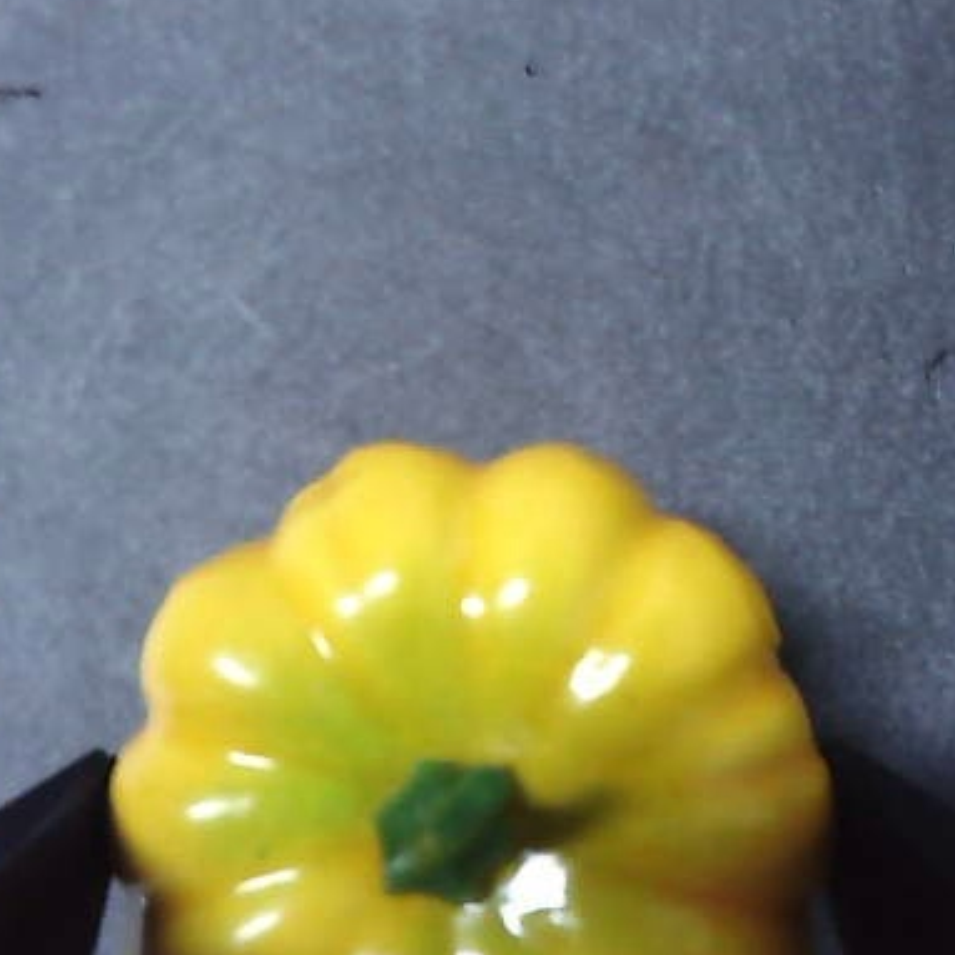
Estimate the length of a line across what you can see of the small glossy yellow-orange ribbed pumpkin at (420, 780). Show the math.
True size ≈ 6.6 cm
Opposite edges: (115, 780), (826, 780)
Size in pixels = 826 − 115 = 711 px
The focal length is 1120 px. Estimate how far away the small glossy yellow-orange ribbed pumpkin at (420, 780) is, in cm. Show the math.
Depth = focal length × true size ÷ size in pixels = 1120 × 6.6 ÷ 711 = 10.4 cm
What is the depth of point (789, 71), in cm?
16.5
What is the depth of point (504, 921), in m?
0.098
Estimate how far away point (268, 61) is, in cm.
16.9
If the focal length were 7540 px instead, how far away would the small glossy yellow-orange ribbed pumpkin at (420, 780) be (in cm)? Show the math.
Depth = focal length × true size ÷ size in pixels = 7540 × 6.6 ÷ 711 = 70.0 cm
